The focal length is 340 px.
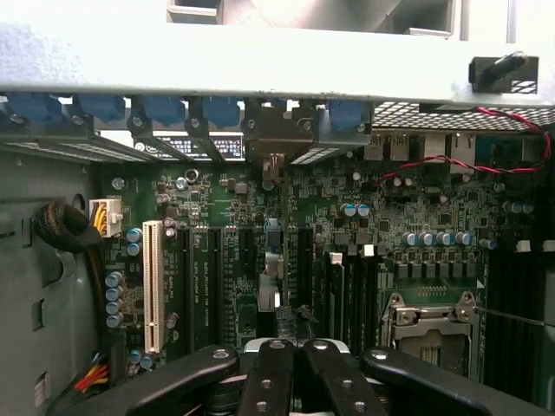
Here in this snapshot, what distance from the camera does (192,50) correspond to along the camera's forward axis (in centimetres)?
8.2

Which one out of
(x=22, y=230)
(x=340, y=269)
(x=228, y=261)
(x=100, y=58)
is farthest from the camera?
(x=228, y=261)

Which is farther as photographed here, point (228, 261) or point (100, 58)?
point (228, 261)

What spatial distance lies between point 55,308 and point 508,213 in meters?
0.31

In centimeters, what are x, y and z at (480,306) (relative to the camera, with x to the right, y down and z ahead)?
(15.3, 7.1, 25.4)

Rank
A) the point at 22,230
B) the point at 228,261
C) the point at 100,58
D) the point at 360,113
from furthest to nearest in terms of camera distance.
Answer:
1. the point at 228,261
2. the point at 22,230
3. the point at 360,113
4. the point at 100,58

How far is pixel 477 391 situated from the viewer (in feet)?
0.27

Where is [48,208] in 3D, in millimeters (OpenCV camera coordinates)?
(-114, -2, 168)

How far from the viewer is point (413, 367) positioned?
9.4cm

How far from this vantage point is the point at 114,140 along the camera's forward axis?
0.460 feet

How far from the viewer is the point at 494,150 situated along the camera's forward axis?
0.25m

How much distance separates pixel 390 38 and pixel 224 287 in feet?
0.63

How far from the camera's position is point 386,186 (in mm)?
240

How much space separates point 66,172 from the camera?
0.639ft

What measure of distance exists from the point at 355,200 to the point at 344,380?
0.17 meters

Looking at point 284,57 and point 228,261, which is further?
point 228,261

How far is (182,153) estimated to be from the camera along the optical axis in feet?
0.63

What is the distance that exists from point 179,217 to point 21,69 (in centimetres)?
15.7

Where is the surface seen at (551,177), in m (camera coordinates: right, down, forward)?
(0.204, -0.026, 0.251)

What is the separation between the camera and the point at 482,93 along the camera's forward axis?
9.0cm

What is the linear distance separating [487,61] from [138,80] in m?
0.09

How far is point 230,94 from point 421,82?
0.05 meters

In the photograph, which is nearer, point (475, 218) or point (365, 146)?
point (365, 146)
